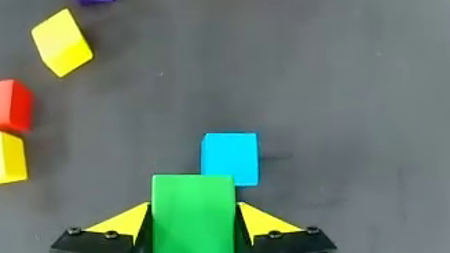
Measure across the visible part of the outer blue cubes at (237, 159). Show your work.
Physical size ≈ 3.3 cm
Edges: (201, 159), (259, 159)
Size in pixels = 259 - 201 = 58 px
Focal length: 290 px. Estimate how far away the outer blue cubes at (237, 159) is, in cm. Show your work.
Distance = focal length · physical size / size in pixels = 290 · 3.3 / 58 = 16.5 cm
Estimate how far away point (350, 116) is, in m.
0.205
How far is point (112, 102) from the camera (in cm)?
19.4
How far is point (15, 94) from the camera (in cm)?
16.5
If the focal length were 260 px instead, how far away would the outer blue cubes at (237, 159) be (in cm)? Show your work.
Distance = focal length · physical size / size in pixels = 260 · 3.3 / 58 = 14.8 cm
